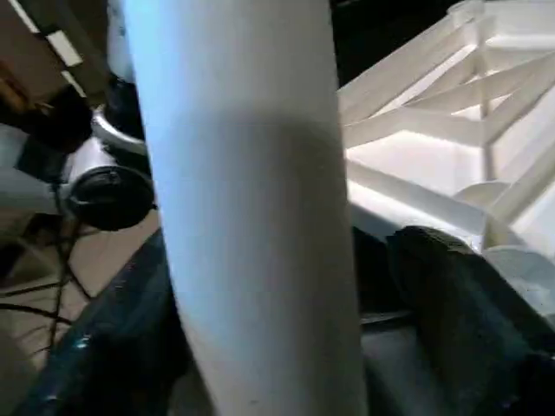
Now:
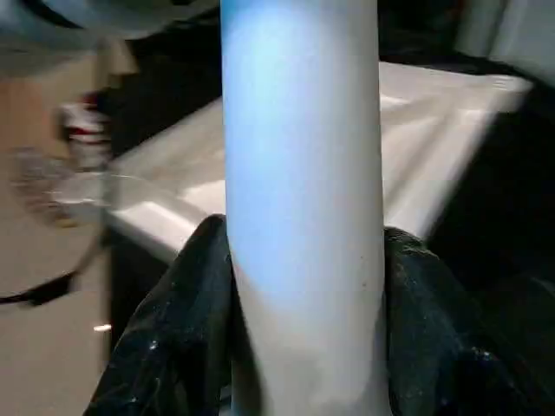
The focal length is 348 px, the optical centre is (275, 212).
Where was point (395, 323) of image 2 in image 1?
on the gripper
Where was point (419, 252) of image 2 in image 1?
on the gripper
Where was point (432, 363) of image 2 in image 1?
on the gripper
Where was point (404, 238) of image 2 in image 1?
on the gripper
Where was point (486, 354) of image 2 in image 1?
on the gripper
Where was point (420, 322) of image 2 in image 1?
on the gripper
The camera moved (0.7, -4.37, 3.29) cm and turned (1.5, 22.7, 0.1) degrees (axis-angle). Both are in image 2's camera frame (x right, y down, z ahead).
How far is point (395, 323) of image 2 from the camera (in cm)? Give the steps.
Match in image 1: it moves with the camera, so can't triangulate
Depth ≈ 8.3 cm
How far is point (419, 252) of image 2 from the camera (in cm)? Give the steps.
Match in image 1: it moves with the camera, so can't triangulate
Depth ≈ 8.4 cm
